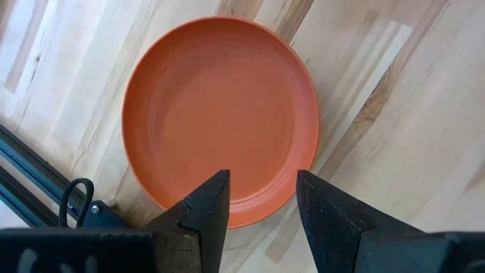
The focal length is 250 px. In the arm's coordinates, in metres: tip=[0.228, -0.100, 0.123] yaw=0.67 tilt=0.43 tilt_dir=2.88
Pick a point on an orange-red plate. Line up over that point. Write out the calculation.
Orange-red plate: at (221, 108)
Going straight down, the gripper lands at: (291, 157)
Error right in the picture ≈ -0.072 m
Error up in the picture ≈ 0.049 m
Picture right, in the arm's axes = (cos(yaw), sin(yaw)) = (cos(0.67), sin(0.67)) = (0.784, 0.621)
Picture up, in the arm's axes = (-sin(yaw), cos(yaw)) = (-0.621, 0.784)
Move = error right · picture right + error up · picture up = -0.072 · (0.784, 0.621) + 0.049 · (-0.621, 0.784) = (-0.087, -0.006) m
Goal = tip + move = (0.228, -0.100) + (-0.087, -0.006) = (0.141, -0.106) m
Distance to move = √((-0.087)² + (-0.006)²) = 0.087 m
Already lined up (within 0.02 m)? 0.087 ≥ 0.02, so no
